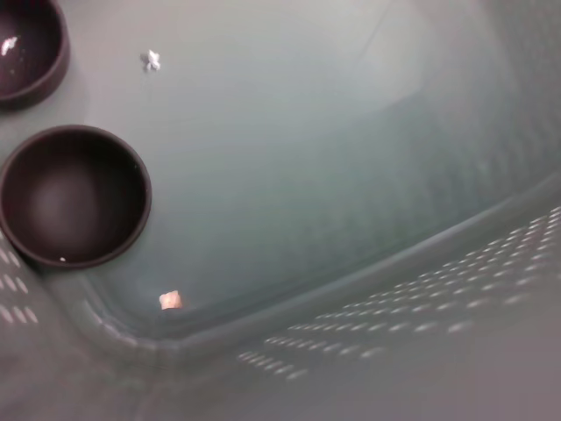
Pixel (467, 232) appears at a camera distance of 22.9 cm.
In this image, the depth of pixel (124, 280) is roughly 19.9 cm.
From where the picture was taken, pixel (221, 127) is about 21.9 cm away.
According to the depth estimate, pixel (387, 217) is 22.5 cm from the camera.
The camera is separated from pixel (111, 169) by 19.7 cm.
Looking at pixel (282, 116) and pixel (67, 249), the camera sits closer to pixel (67, 249).
